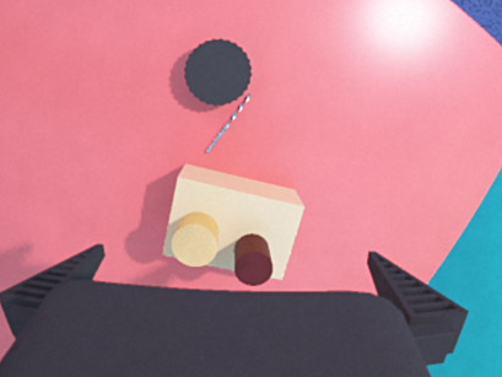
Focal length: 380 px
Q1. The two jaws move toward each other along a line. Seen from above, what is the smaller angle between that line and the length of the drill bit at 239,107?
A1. 54 degrees

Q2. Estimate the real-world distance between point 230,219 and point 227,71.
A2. 90 mm

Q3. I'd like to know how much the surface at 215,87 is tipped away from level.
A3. 0 degrees

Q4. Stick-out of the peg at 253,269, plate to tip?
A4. 27 mm

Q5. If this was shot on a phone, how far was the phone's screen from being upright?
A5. 74 degrees

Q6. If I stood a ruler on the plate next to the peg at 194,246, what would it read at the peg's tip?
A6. 22 mm

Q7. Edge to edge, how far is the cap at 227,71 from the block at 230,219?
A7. 44 mm

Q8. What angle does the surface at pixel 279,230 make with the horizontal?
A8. 0 degrees

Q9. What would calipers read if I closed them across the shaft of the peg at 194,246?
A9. 26 mm

